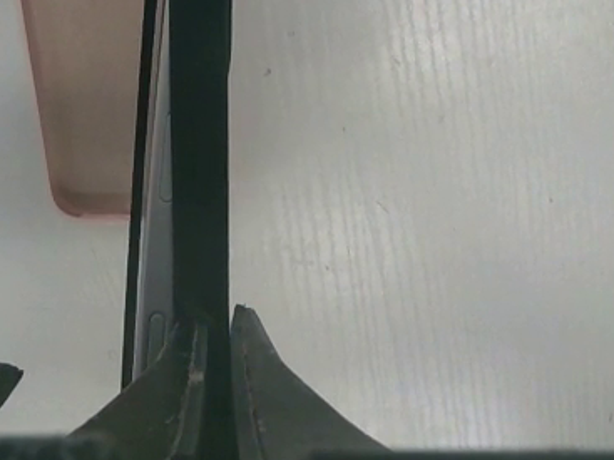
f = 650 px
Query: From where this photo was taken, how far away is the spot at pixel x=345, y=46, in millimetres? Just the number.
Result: 241
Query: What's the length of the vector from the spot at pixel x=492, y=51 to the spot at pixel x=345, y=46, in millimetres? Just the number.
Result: 52
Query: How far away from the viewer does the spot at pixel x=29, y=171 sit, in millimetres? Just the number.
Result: 262
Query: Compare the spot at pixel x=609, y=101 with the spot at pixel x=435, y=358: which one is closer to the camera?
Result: spot at pixel x=609, y=101
